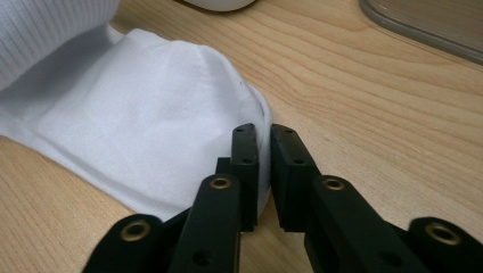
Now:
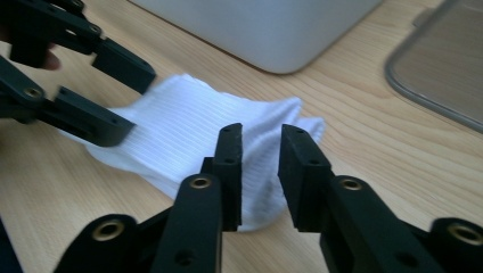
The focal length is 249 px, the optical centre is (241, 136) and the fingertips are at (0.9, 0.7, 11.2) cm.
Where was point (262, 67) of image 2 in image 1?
[203, 6]
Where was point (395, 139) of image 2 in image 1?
[370, 81]
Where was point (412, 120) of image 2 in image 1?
[393, 55]
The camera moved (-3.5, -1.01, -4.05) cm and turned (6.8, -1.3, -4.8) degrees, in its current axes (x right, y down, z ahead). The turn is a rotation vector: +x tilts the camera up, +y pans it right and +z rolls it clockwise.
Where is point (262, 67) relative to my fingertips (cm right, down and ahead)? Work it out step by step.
Same point in image 1: (203, 6)
Lens distortion: small
Corrected for the turn = (203, 6) rotated by (-6.8, 1.3, 4.8) degrees = (220, 40)
Disparity in x = 220 - 262 = -42 px
Pixels from centre = 220 - 241 = -21 px
Depth = (focal length × move right - pixels from centre × move ahead) / disparity = (249 × (-3.5) - (-21) × (-4.05)) / (-42) = (-871.5 - 85.05) / (-42) = -956.55 / (-42) = 22.8 cm
Right of the camera = (x - centre x) × depth / focal length = (262 - 241) × 22.8 / 249 = 1.9 cm
Down from the camera = (y - centre y) × depth / focal length = (67 - 136) × 22.8 / 249 = -6.3 cm
From the fingertips = (right, down, depth) - fingertips = (1.9, -6.3, 22.8) - (0.9, 0.7, 11.2) = (1.0, -7.0, 11.6) cm
Between the fingers? no
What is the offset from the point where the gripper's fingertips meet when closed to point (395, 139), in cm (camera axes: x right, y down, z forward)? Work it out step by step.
Same point in image 1: (370, 81)
Lens distortion: small
Corrected for the turn = (370, 81) rotated by (-6.8, 1.3, 4.8) degrees = (378, 122)
Disparity in x = 378 - 395 = -17 px
Pixels from centre = 378 - 241 = 137 px
Depth = (focal length × move right - pixels from centre × move ahead) / disparity = (249 × (-3.5) - 137 × (-4.05)) / (-17) = (-871.5 - (-554.85)) / (-17) = -316.65 / (-17) = 18.6 cm
Right of the camera ≈ 11.7 cm
Down from the camera ≈ 0.2 cm
From the fingertips = (right, down, depth) - fingertips = (11.7, 0.2, 18.6) - (0.9, 0.7, 11.2) = (10.8, -0.5, 7.4) cm
Between the fingers? no
